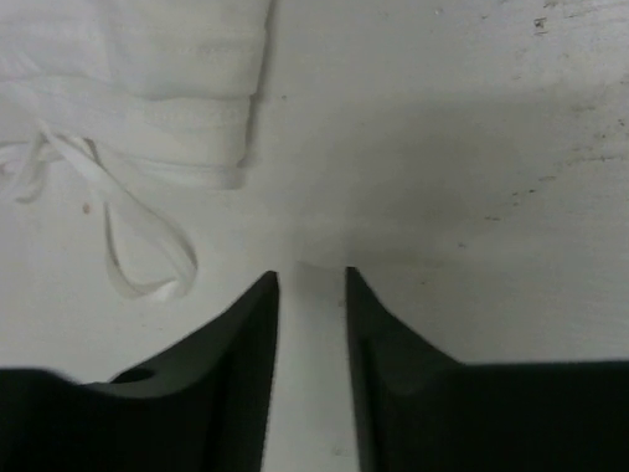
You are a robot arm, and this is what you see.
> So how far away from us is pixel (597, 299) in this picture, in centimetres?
12.3 cm
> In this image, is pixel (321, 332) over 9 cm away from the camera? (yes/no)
yes
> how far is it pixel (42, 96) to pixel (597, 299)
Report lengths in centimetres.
20.7 cm
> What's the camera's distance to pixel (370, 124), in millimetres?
138 mm
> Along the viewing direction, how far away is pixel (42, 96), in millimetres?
193 mm
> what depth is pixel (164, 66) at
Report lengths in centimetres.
15.7 cm
